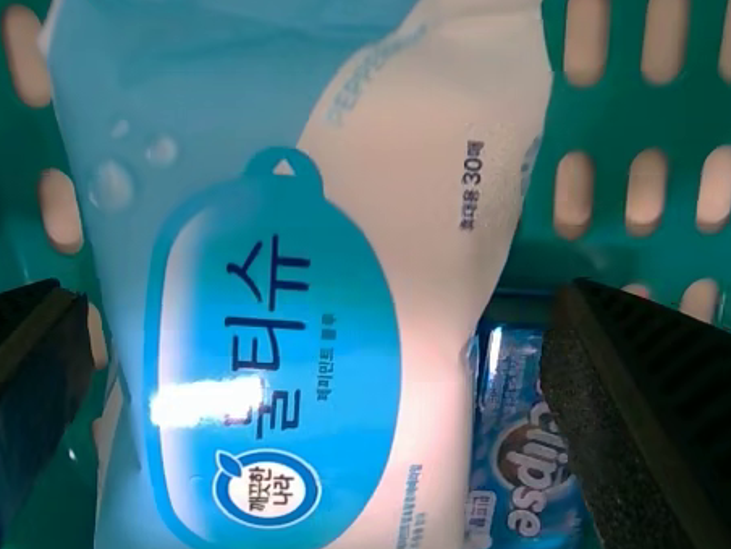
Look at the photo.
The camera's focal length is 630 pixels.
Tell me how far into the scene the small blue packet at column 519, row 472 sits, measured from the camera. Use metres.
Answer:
Around 0.159 metres.
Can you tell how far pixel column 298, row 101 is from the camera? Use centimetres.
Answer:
Around 10.6 centimetres.
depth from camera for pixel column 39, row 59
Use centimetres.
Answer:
Around 14.0 centimetres.
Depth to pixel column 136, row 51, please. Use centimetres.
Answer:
Around 10.6 centimetres.
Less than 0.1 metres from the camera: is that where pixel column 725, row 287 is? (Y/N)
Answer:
N.
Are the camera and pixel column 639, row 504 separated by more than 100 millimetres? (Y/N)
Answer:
N.
